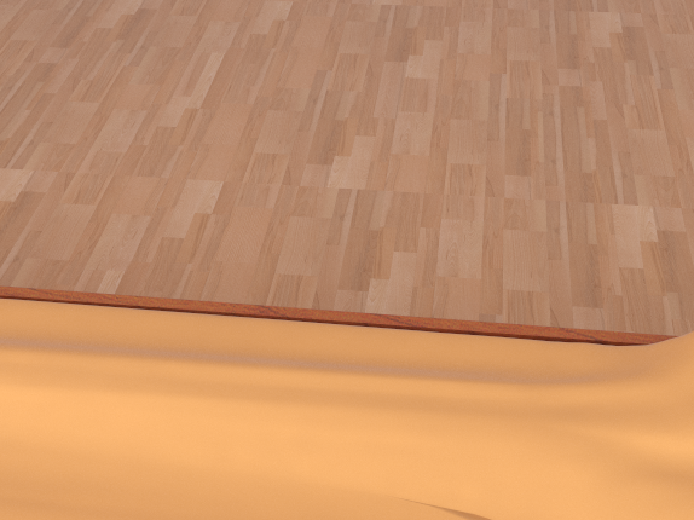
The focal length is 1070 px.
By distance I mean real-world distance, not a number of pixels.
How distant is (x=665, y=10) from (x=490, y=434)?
1.84 metres

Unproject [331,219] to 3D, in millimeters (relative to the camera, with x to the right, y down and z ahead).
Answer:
(-27, -70, 1884)

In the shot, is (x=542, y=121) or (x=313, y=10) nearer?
(x=542, y=121)

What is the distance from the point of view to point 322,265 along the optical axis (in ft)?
5.82

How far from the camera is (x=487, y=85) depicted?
89.7 inches

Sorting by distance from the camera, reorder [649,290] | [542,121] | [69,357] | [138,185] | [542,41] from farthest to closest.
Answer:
[542,41] → [542,121] → [138,185] → [649,290] → [69,357]

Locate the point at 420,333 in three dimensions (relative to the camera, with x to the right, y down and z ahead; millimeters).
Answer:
(79, 80, 1165)

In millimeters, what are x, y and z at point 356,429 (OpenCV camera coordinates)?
(9, 160, 1005)

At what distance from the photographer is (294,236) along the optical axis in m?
1.84

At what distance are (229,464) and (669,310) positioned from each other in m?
0.93

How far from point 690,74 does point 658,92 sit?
0.38 feet

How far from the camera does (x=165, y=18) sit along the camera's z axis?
2565 millimetres

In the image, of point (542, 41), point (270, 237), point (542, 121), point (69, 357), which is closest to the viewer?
point (69, 357)

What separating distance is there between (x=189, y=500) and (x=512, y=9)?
1.90m

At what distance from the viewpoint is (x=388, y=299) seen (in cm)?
170

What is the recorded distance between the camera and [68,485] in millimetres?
958

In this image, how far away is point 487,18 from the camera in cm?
254

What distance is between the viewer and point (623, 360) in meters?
1.11

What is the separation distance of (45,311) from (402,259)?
739 mm

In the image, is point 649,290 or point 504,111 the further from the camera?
point 504,111

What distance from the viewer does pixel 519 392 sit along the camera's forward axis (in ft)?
3.45

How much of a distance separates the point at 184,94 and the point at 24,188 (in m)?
0.44

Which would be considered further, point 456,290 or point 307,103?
point 307,103
